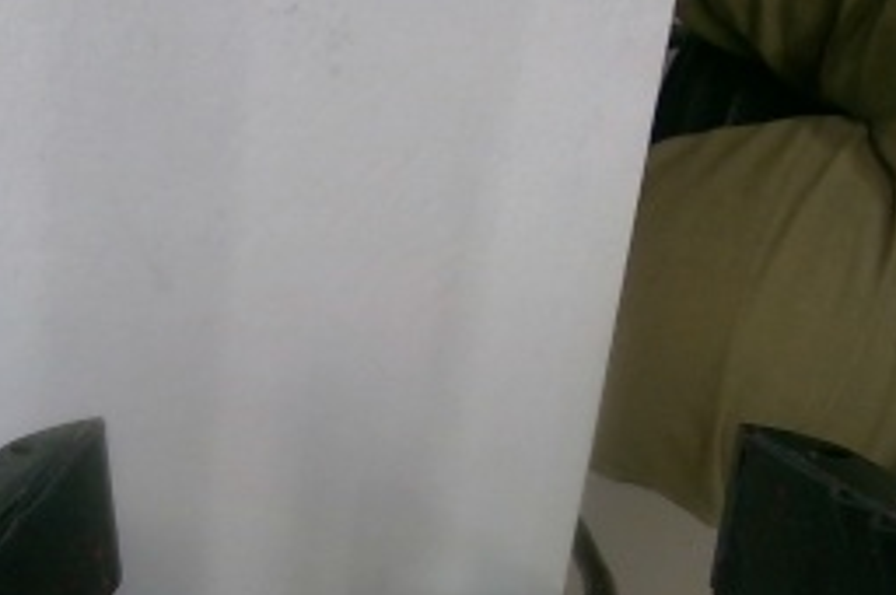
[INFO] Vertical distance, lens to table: 19.1cm
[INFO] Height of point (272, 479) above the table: 0.0cm
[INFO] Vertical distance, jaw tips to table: 8.1cm
